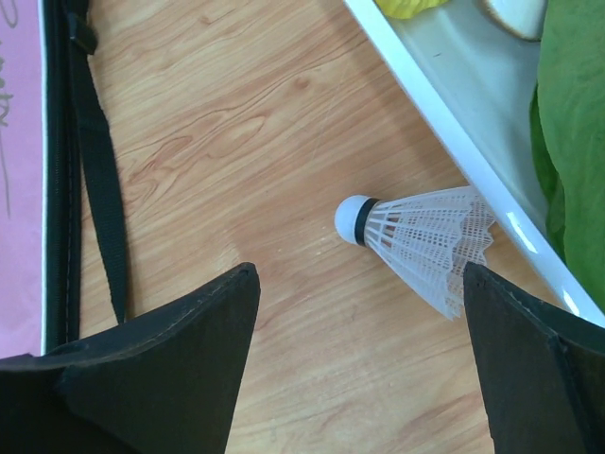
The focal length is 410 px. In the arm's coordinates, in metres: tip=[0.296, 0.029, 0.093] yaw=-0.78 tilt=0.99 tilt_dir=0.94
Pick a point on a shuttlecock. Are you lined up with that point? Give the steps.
Shuttlecock: pixel (425, 231)
Where the gripper would land, going straight down: (385, 270)
Offset right in the image ≈ 0.028 m
Offset up in the image ≈ 0.018 m
Image right, in the arm's axes = (cos(yaw), sin(yaw)) = (cos(-0.78), sin(-0.78)) = (0.711, -0.703)
Image up, in the arm's axes = (-sin(yaw), cos(yaw)) = (0.703, 0.711)
Move = offset right × image right + offset up × image up = 0.028 × (0.711, -0.703) + 0.018 × (0.703, 0.711) = (0.033, -0.007) m
Target = tip + move = (0.296, 0.029) + (0.033, -0.007) = (0.329, 0.022) m
Length of the move = √(0.033² + (-0.007)²) = 0.034 m
Lined up (within 0.02 m)? 0.034 ≥ 0.02, so no
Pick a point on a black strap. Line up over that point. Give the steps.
Black strap: pixel (94, 141)
Where the gripper would land, going straight down: (385, 270)
Offset right in the image ≈ -0.192 m
Offset up in the image ≈ 0.084 m
Image right, in the arm's axes = (cos(yaw), sin(yaw)) = (cos(-0.78), sin(-0.78)) = (0.711, -0.703)
Image up, in the arm's axes = (-sin(yaw), cos(yaw)) = (0.703, 0.711)
Move = offset right × image right + offset up × image up = -0.192 × (0.711, -0.703) + 0.084 × (0.703, 0.711) = (-0.077, 0.195) m
Target = tip + move = (0.296, 0.029) + (-0.077, 0.195) = (0.219, 0.224) m
Length of the move = √((-0.077)² + 0.195²) = 0.210 m
Lined up before moving (within 0.02 m)? 0.210 ≥ 0.02, so no
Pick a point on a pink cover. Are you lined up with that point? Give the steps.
Pink cover: pixel (2, 21)
Where the gripper would land, going straight down: (385, 270)
Offset right in the image ≈ -0.263 m
Offset up in the image ≈ 0.172 m
Image right, in the arm's axes = (cos(yaw), sin(yaw)) = (cos(-0.78), sin(-0.78)) = (0.711, -0.703)
Image up, in the arm's axes = (-sin(yaw), cos(yaw)) = (0.703, 0.711)
Move = offset right × image right + offset up × image up = -0.263 × (0.711, -0.703) + 0.172 × (0.703, 0.711) = (-0.066, 0.307) m
Target = tip + move = (0.296, 0.029) + (-0.066, 0.307) = (0.230, 0.336) m
Length of the move = √((-0.066)² + 0.307²) = 0.314 m
Lined up (within 0.02 m)? 0.314 ≥ 0.02, so no
